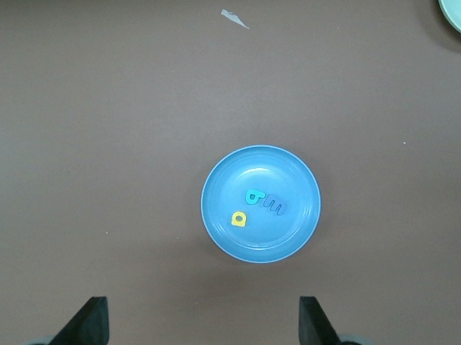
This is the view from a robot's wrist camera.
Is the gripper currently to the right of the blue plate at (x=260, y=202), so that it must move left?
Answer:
nope
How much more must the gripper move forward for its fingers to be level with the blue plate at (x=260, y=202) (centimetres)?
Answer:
38.9 centimetres
